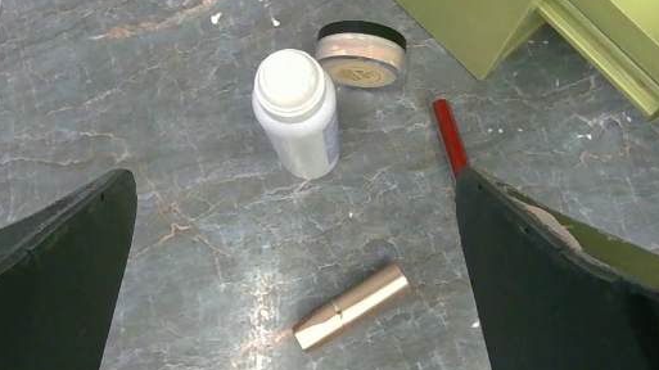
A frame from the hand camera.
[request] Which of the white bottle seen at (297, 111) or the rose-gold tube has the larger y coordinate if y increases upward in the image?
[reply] the white bottle
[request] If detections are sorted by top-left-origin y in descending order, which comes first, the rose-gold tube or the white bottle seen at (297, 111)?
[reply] the rose-gold tube
